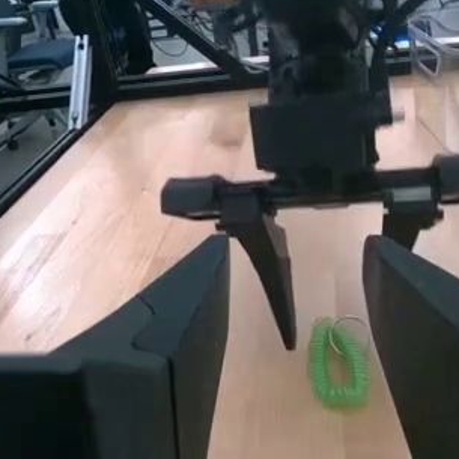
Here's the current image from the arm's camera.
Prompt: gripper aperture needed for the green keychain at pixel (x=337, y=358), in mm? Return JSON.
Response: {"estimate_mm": 33}

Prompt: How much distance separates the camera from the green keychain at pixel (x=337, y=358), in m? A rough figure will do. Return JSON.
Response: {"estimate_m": 0.28}

